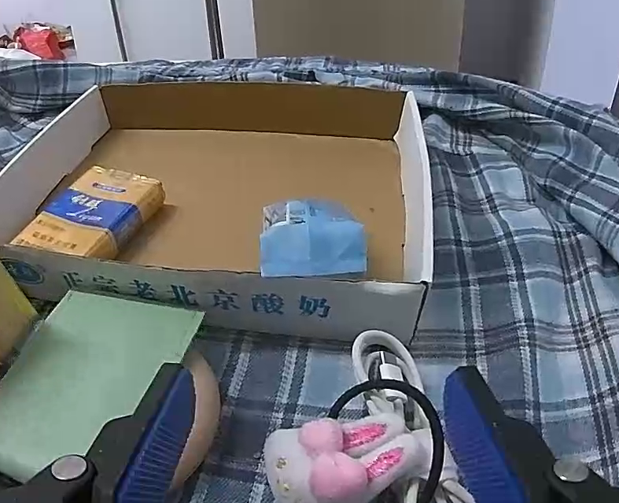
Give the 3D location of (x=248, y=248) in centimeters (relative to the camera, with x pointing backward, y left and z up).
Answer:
(-25.5, 3.2, 0.2)

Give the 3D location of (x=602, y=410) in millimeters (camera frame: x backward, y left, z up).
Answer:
(-173, -126, -69)

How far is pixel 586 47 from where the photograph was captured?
106.0 centimetres

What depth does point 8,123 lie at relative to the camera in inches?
15.29

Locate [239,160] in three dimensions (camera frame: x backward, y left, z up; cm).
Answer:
(-31.8, 4.7, 6.0)

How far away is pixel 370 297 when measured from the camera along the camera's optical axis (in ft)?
0.61

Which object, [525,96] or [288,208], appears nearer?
[288,208]

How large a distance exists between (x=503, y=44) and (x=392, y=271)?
154.4cm

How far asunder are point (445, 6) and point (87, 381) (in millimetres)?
1138

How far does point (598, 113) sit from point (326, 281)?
243 millimetres

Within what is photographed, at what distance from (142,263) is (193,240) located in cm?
3.1

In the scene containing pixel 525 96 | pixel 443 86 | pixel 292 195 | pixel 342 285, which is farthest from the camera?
pixel 443 86

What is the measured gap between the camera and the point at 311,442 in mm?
145

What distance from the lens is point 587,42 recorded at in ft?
3.45

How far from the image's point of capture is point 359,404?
0.613 ft

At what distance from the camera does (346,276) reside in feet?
0.61

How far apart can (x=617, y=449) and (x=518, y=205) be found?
0.16m

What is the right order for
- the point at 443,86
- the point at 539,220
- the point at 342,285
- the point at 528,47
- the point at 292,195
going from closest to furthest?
1. the point at 342,285
2. the point at 539,220
3. the point at 292,195
4. the point at 443,86
5. the point at 528,47

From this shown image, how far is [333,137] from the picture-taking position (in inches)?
13.37

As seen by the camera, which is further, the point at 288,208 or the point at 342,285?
the point at 288,208

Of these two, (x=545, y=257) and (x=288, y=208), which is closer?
(x=288, y=208)

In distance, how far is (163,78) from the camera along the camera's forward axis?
42.0 centimetres

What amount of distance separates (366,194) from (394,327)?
0.11m
